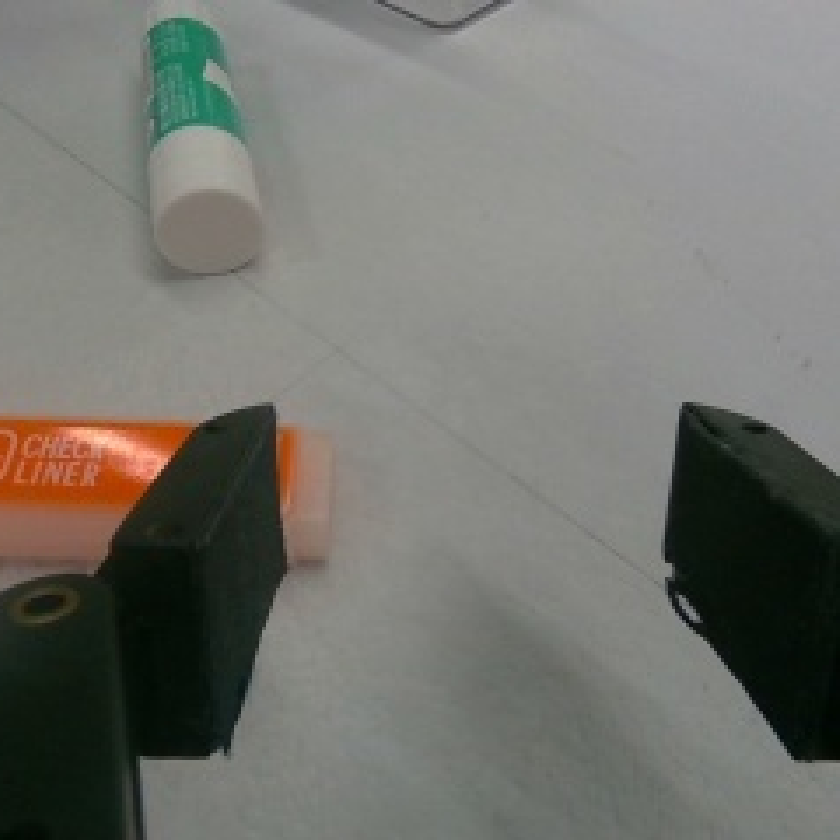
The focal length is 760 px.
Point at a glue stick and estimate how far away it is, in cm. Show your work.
Pixel: (201, 169)
Edge pixels: (149, 139), (240, 132)
Span in pixels = √((240 - 149)² + (139 - 132)²) = 91 px
Physical span ≈ 2.2 cm
Depth = focal length · physical span / span in pixels = 760 · 2.2 / 91 = 18.4 cm
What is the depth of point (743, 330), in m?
0.182
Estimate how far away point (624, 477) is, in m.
0.156
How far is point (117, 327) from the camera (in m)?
0.179
